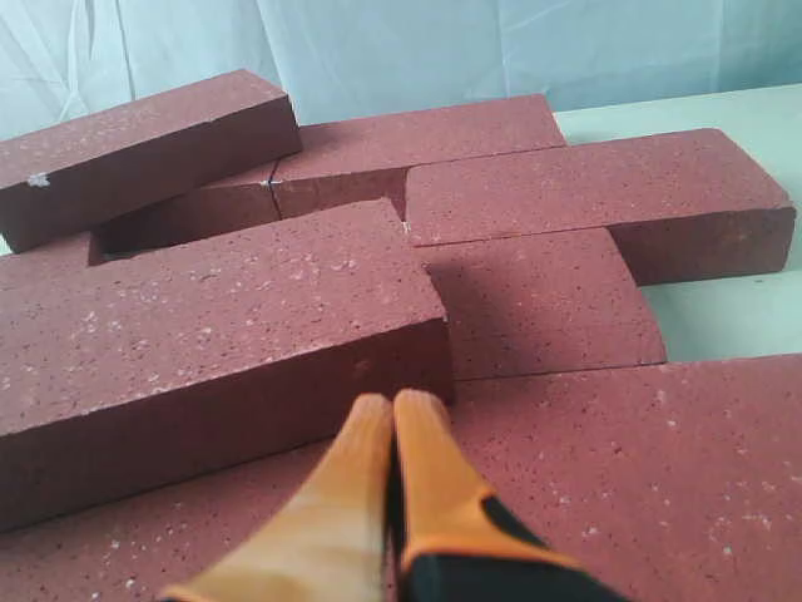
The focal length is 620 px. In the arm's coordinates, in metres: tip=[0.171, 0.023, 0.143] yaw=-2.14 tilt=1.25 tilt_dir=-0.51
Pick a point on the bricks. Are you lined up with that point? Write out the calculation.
Bricks: at (539, 302)
Spot straight below the gripper: below the picture
Offset right in the picture: about 0.055 m
Offset up in the picture: about 0.173 m
Picture right, in the arm's axes = (cos(yaw), sin(yaw)) = (cos(-2.14), sin(-2.14)) = (-0.539, -0.842)
Picture up, in the arm's axes = (-sin(yaw), cos(yaw)) = (0.842, -0.539)
Move = offset right * picture right + offset up * picture up = 0.055 * (-0.539, -0.842) + 0.173 * (0.842, -0.539) = (0.116, -0.140) m
Goal = tip + move = (0.171, 0.023) + (0.116, -0.140) = (0.287, -0.117) m
Distance to move = sqrt(0.116^2 + (-0.140)^2) = 0.182 m
Lined up (within 0.02 m)? 0.182 >= 0.02, so no
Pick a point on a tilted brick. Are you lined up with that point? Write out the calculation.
Tilted brick: at (214, 340)
Spot straight below the gripper: below the picture
Offset right in the picture: about -0.090 m
Offset up in the picture: about 0.113 m
Picture right, in the arm's axes = (cos(yaw), sin(yaw)) = (cos(-2.14), sin(-2.14)) = (-0.539, -0.842)
Picture up, in the arm's axes = (-sin(yaw), cos(yaw)) = (0.842, -0.539)
Move = offset right * picture right + offset up * picture up = -0.090 * (-0.539, -0.842) + 0.113 * (0.842, -0.539) = (0.144, 0.015) m
Goal = tip + move = (0.171, 0.023) + (0.144, 0.015) = (0.315, 0.038) m
Distance to move = sqrt(0.144^2 + 0.015^2) = 0.145 m
Lined up (within 0.02 m)? 0.145 >= 0.02, so no
